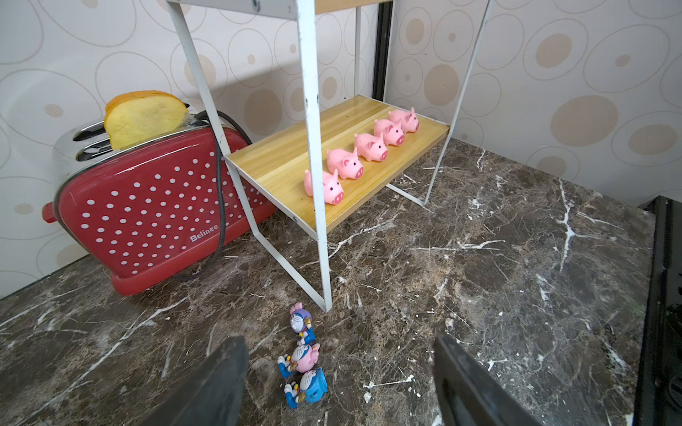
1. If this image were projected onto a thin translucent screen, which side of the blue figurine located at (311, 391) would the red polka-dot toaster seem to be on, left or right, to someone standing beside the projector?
Left.
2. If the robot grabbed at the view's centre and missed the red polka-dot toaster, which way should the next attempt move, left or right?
Left.
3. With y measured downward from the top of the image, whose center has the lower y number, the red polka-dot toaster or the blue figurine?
The red polka-dot toaster.
